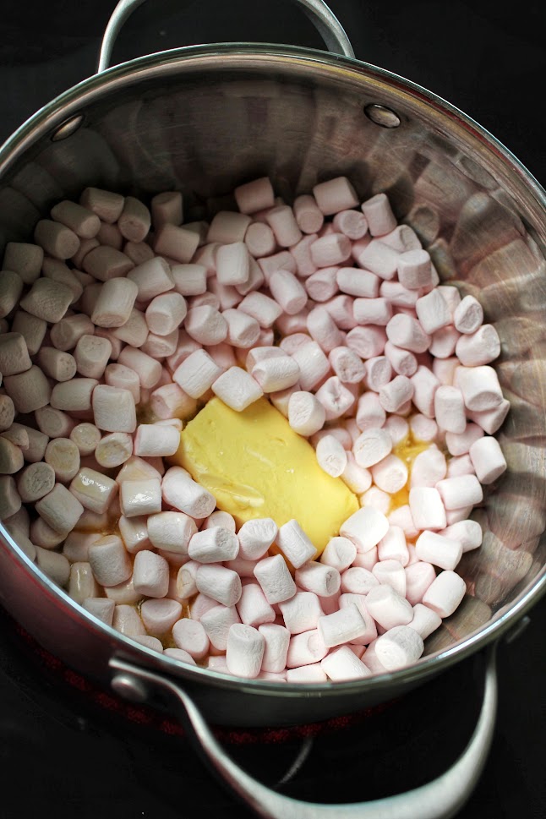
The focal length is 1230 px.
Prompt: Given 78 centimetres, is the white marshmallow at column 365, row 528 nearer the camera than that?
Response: yes

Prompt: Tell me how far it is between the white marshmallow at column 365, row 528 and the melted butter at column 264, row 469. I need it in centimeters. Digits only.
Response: 3

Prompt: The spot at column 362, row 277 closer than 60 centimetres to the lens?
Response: yes

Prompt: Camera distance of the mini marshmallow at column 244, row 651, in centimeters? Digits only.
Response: 31

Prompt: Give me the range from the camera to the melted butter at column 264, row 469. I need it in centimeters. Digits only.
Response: 34

